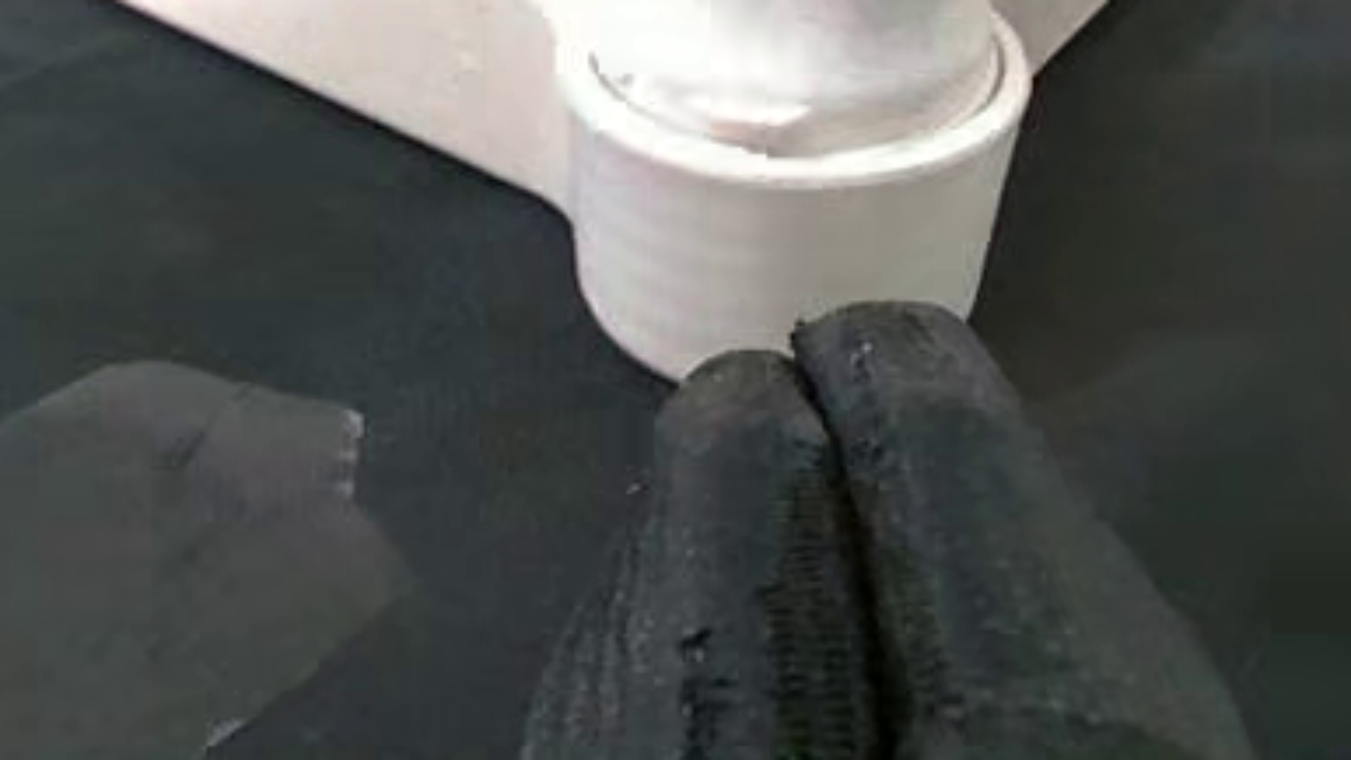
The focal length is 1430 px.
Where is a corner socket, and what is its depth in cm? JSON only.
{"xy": [789, 194], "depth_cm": 13.4}
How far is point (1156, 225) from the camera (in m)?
0.188
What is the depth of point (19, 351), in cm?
16.6
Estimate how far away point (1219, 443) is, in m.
0.157
